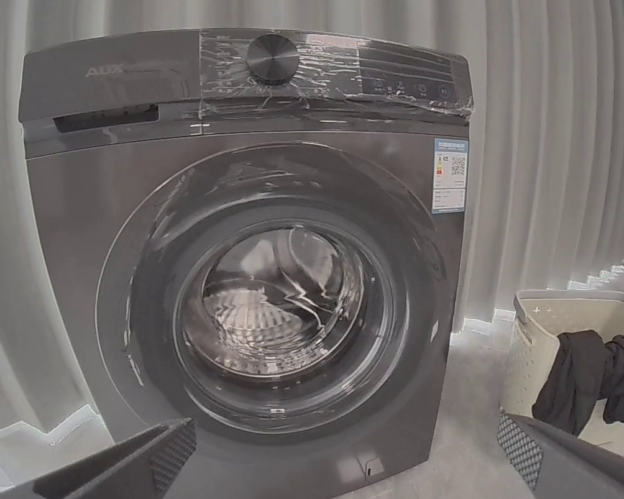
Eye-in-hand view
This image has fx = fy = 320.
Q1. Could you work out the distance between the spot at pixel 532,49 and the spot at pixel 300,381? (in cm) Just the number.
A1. 140

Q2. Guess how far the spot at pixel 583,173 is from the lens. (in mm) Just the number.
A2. 1220

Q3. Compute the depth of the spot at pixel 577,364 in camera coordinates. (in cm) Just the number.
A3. 48

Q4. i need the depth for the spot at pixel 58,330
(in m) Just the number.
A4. 0.75

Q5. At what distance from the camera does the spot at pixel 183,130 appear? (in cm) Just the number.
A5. 34

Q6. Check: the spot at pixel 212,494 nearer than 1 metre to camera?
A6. Yes.

